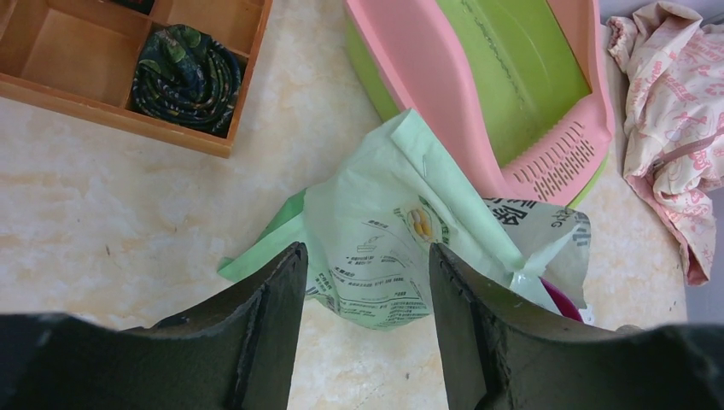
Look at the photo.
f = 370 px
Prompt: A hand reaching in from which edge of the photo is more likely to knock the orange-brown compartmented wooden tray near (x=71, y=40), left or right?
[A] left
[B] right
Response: A

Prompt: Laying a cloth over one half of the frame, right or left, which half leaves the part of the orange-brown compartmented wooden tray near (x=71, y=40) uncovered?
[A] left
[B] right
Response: B

